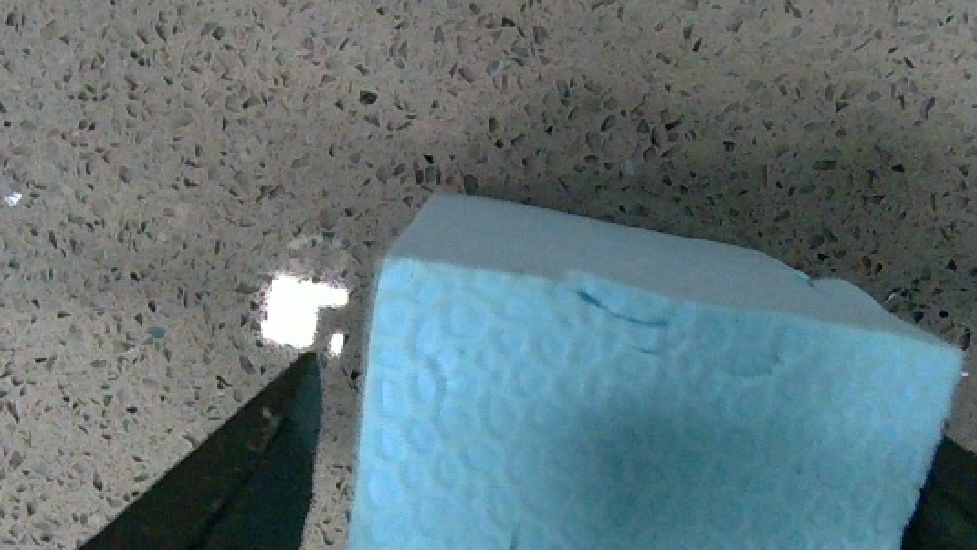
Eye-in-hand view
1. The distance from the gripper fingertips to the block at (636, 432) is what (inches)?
1.2
